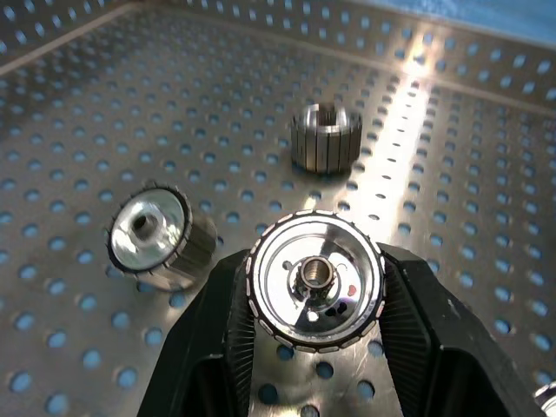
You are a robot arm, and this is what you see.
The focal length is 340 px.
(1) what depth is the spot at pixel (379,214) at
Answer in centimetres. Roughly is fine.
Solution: approximately 18 centimetres
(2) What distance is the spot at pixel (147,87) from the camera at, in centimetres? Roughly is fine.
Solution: approximately 24 centimetres
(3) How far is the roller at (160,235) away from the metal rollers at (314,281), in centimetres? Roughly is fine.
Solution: approximately 6 centimetres
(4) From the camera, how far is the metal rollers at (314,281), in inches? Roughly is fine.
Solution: approximately 4 inches
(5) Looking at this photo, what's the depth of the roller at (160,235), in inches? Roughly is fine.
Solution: approximately 5 inches
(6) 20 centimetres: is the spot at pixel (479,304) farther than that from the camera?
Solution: no
